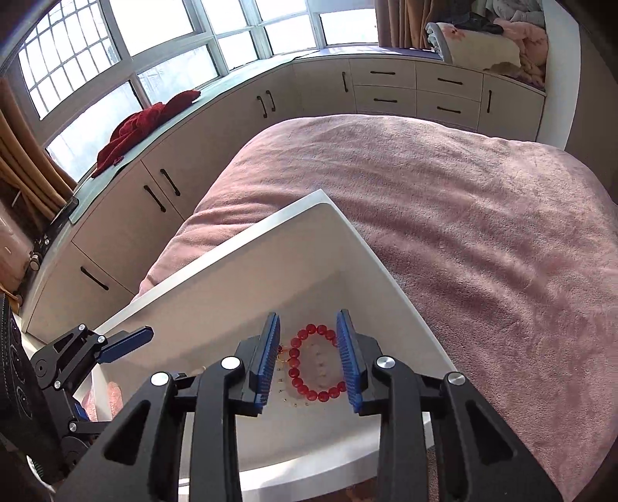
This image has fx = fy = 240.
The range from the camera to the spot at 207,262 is 17.3 cm.
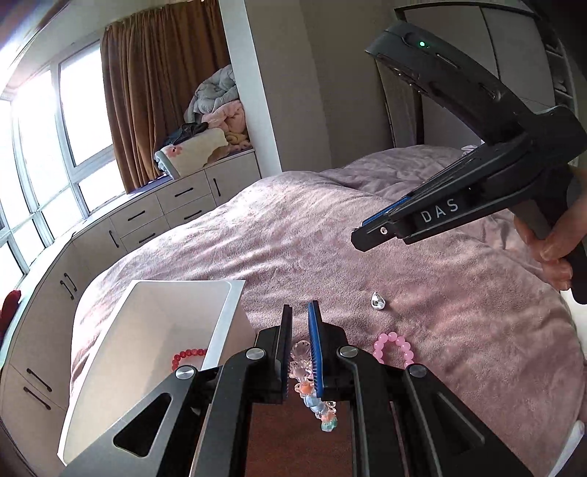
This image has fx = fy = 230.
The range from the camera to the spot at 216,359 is 16.1 cm.
